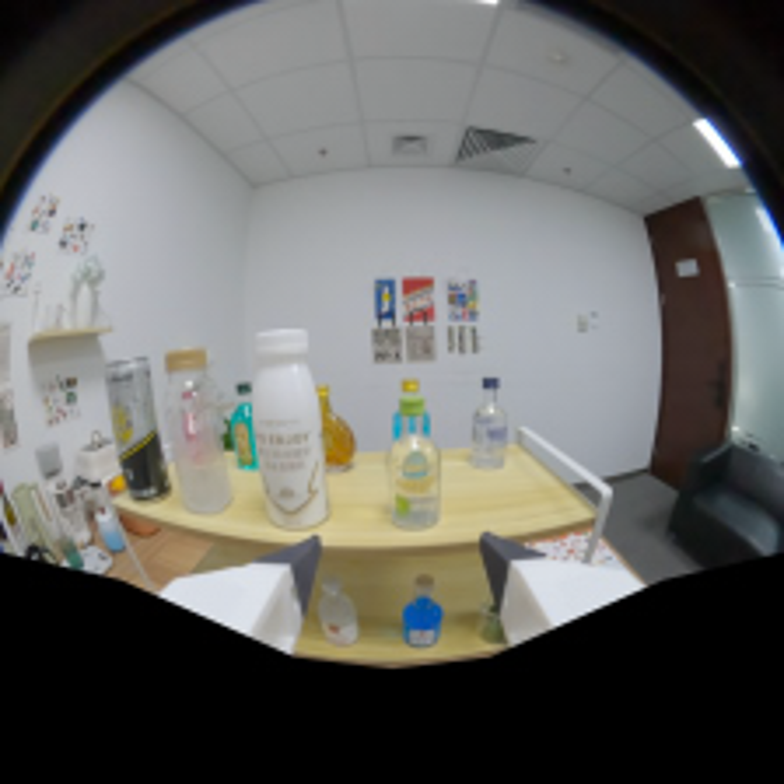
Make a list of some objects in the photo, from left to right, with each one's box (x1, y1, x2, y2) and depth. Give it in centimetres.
- clear bottle with gold cap: [164, 346, 231, 514]; 20.9 cm
- small clear bottle: [231, 382, 259, 472]; 31.8 cm
- white plastic bottle: [252, 329, 329, 528]; 19.9 cm
- small clear bottle: [318, 578, 360, 648]; 23.3 cm
- clear bottle with gold cap: [318, 385, 357, 472]; 32.1 cm
- small clear bottle: [388, 396, 441, 528]; 20.6 cm
- small clear bottle: [402, 574, 444, 648]; 23.2 cm
- small clear bottle: [472, 378, 508, 469]; 30.7 cm

